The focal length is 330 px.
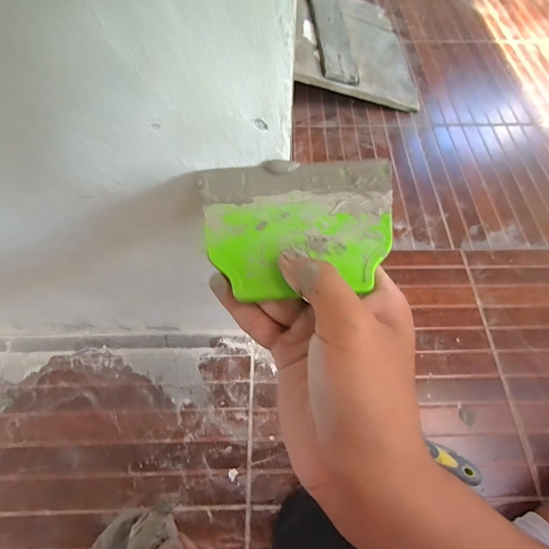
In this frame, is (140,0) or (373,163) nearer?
(140,0)

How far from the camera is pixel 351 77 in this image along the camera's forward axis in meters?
0.77

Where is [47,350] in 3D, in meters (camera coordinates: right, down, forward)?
(-0.368, 0.122, 0.564)

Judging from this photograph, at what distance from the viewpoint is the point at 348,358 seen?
0.418 ft

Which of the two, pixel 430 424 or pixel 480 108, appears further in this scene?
pixel 480 108

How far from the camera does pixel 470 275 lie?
0.59 meters

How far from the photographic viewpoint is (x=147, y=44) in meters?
0.16

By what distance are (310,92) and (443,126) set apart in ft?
1.19

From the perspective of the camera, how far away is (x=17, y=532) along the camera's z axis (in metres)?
0.46

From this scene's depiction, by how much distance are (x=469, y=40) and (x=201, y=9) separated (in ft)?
4.05

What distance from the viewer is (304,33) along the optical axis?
0.83 metres

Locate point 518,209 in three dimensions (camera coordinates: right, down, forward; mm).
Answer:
(541, -146, 698)

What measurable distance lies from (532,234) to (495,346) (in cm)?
30.0

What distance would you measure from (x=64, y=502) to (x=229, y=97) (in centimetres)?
55.1

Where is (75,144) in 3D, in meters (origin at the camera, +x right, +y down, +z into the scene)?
(-0.124, -0.082, 0.211)

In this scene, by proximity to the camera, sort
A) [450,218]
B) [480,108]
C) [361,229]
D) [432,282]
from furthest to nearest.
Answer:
[480,108] > [450,218] > [432,282] > [361,229]

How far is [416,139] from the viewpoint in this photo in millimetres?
805

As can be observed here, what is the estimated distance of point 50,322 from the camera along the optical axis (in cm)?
52.9

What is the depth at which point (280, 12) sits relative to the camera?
145 millimetres

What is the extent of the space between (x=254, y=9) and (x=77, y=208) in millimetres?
205

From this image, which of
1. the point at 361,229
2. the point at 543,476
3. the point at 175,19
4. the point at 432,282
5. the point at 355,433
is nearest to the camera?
the point at 355,433

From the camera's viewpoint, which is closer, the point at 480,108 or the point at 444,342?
the point at 444,342

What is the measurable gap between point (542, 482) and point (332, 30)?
1.03m
